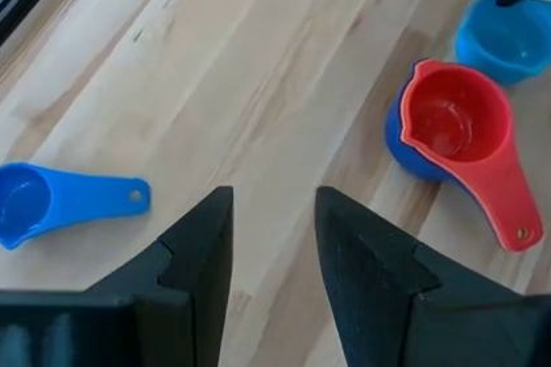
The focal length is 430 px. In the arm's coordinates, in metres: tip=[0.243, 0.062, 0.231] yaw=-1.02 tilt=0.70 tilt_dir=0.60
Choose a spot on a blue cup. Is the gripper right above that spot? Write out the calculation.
Blue cup: pixel (28, 205)
Going straight down, the gripper lands at: (268, 262)
Offset right in the image ≈ -0.193 m
Offset up in the image ≈ 0.043 m
Image right, in the arm's axes = (cos(yaw), sin(yaw)) = (cos(-1.02), sin(-1.02)) = (0.523, -0.852)
Image up, in the arm's axes = (-sin(yaw), cos(yaw)) = (0.852, 0.523)
Move = offset right × image right + offset up × image up = -0.193 × (0.523, -0.852) + 0.043 × (0.852, 0.523) = (-0.064, 0.187) m
Goal = tip + move = (0.243, 0.062) + (-0.064, 0.187) = (0.179, 0.249) m
Distance to move = √((-0.064)² + 0.187²) = 0.198 m
Lined up (within 0.02 m)? 0.198 ≥ 0.02, so no
